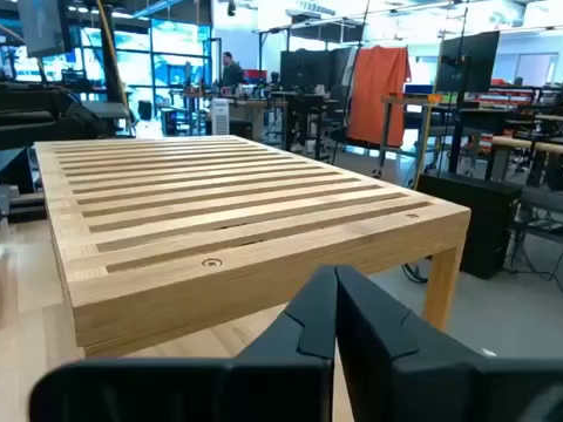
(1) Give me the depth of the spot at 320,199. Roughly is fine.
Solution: The depth is 28 centimetres.
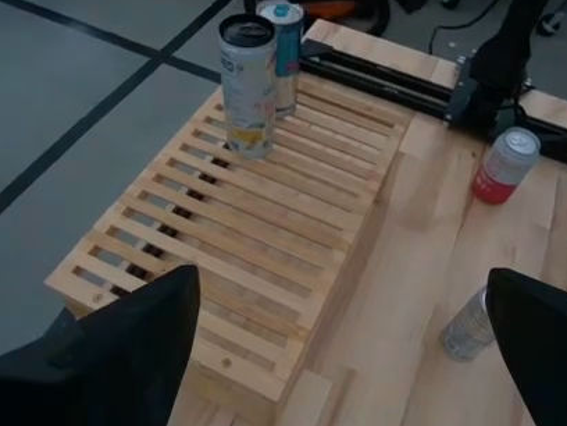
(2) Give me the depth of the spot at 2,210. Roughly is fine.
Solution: The depth is 165 centimetres.
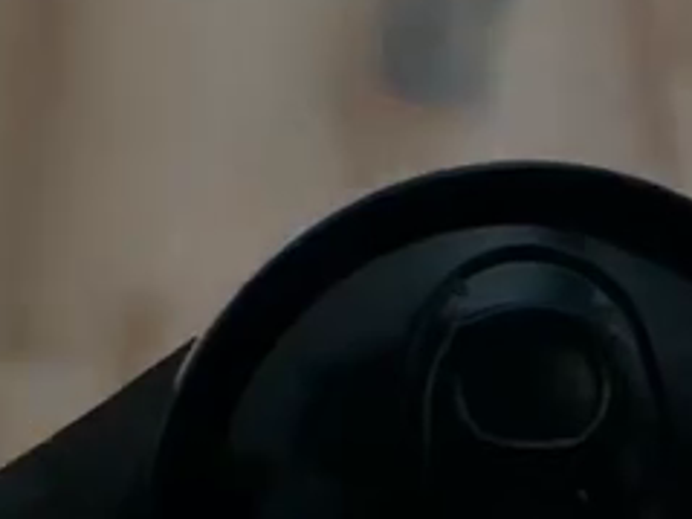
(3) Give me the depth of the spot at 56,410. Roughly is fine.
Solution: The depth is 36 centimetres.
